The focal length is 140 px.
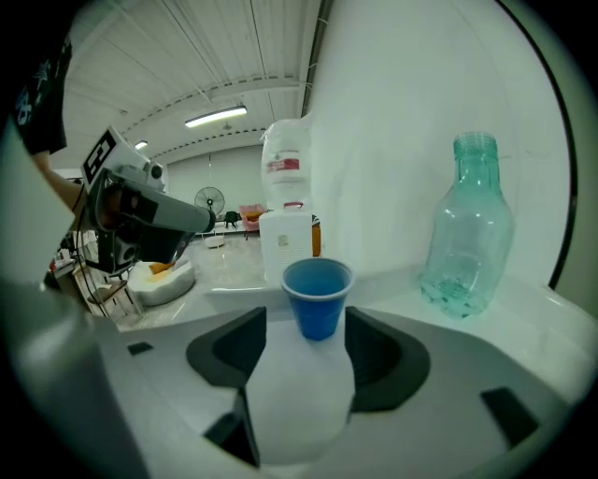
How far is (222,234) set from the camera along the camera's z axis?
3676mm

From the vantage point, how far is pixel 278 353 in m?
0.12

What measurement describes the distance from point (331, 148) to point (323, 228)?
34.63 inches

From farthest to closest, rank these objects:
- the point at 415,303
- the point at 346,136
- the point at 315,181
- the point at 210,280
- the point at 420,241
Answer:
the point at 315,181, the point at 210,280, the point at 346,136, the point at 420,241, the point at 415,303

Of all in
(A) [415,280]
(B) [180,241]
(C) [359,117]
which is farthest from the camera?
(C) [359,117]

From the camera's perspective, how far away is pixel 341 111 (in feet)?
2.56

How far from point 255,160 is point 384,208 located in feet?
13.64

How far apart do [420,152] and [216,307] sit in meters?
0.58

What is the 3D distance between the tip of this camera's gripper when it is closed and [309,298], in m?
0.01

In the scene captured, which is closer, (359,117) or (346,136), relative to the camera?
(359,117)

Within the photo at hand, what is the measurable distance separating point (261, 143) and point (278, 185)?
12.520 ft

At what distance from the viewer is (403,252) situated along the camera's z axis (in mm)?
421

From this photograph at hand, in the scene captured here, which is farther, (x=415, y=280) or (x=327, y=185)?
(x=327, y=185)

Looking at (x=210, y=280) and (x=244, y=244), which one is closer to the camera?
(x=210, y=280)

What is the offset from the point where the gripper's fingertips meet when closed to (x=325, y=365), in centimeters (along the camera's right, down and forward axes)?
(2.9, 7.0, 0.1)

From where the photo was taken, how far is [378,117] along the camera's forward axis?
17.02 inches

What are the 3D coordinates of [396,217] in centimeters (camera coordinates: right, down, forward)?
(33.5, -7.1, 44.6)

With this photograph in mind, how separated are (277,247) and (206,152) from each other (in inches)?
182.75

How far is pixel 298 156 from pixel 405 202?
1.799 feet

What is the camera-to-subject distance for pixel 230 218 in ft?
12.75

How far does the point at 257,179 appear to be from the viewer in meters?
3.82

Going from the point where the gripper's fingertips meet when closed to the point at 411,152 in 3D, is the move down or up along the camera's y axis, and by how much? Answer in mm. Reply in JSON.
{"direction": "up", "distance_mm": 312}

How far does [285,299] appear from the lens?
0.19 meters

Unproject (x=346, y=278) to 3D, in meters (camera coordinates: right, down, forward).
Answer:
(0.046, 0.043, 0.141)

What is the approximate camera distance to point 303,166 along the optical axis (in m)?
0.70

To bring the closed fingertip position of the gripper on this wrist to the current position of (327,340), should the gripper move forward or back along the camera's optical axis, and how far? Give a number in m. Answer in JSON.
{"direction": "forward", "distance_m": 0.033}

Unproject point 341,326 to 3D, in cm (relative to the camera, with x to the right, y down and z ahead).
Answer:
(4.9, 11.2, 15.6)
